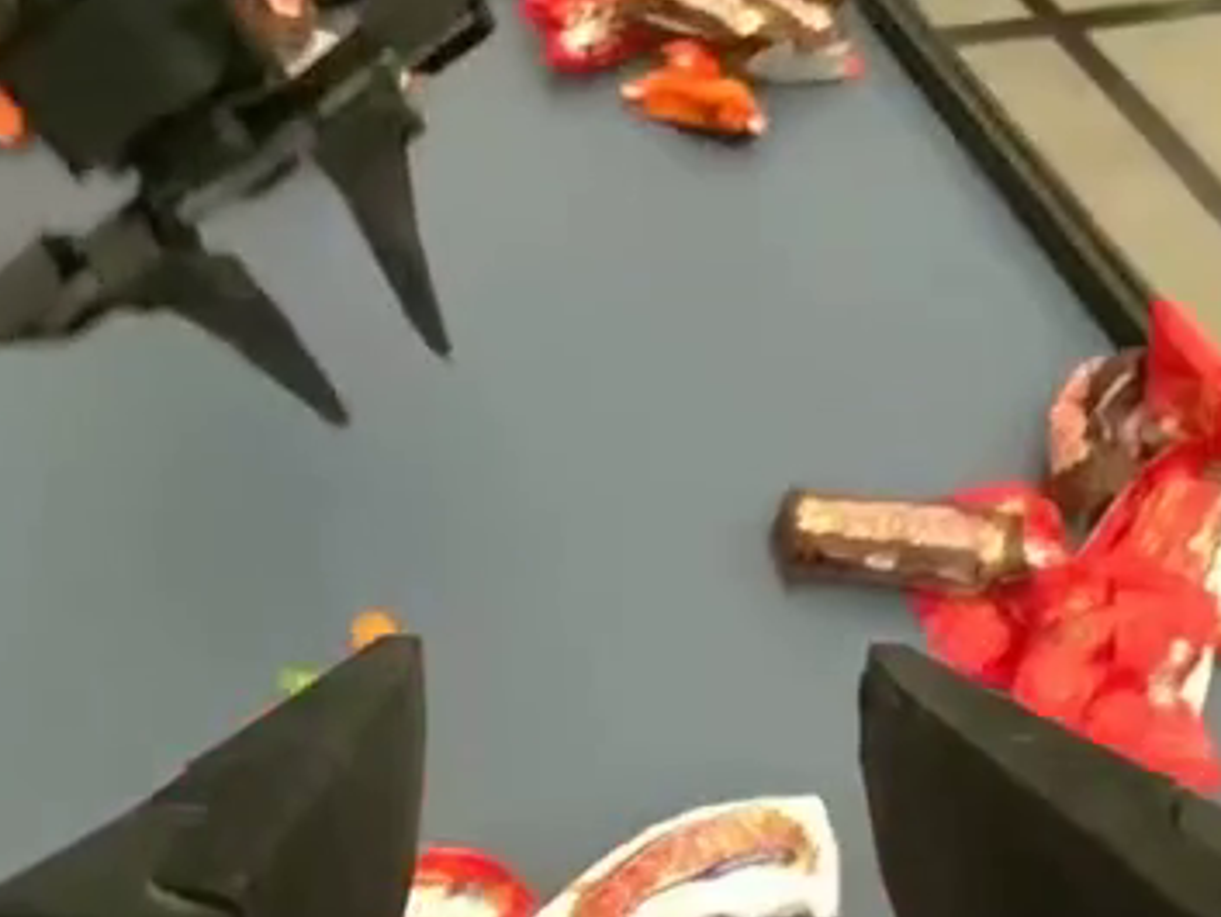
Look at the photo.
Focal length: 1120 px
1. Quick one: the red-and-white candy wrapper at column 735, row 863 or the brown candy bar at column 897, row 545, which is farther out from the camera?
The brown candy bar.
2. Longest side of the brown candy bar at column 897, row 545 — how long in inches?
3.9 inches.
